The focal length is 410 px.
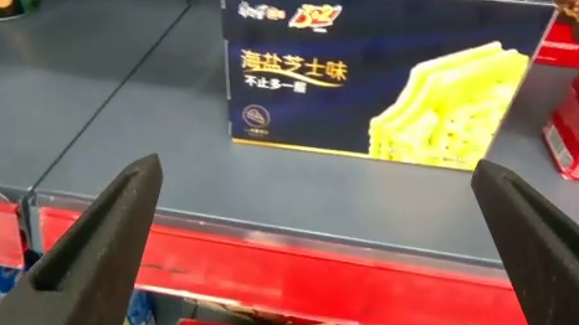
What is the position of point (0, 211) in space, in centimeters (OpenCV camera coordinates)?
(-16.6, 2.8, 23.2)

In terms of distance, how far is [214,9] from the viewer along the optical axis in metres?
0.44

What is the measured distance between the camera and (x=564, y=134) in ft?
0.89

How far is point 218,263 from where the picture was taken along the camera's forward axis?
226 mm

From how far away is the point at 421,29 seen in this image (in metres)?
0.21

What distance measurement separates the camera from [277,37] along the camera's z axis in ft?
0.74

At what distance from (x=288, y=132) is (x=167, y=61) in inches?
6.06

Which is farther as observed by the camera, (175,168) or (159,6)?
(159,6)

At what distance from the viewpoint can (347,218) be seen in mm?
230

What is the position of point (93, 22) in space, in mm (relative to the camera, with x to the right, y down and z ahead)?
(-191, -136, 402)

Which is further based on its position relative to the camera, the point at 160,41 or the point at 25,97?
the point at 160,41

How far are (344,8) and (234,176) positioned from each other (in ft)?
0.38

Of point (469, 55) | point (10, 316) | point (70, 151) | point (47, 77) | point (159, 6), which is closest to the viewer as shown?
point (10, 316)

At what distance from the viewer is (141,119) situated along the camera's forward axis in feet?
0.97

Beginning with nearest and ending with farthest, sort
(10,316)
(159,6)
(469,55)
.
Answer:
(10,316) → (469,55) → (159,6)

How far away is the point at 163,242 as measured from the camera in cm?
22.6

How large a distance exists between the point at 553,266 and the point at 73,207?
23.2 centimetres

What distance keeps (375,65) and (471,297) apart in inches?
5.35

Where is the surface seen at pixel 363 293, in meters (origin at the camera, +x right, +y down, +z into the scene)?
(0.040, 0.072, 0.221)

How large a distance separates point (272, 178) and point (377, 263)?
82mm

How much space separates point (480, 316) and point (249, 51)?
0.20 m

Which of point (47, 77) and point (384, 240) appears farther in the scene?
point (47, 77)

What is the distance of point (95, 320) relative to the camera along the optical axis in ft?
0.25
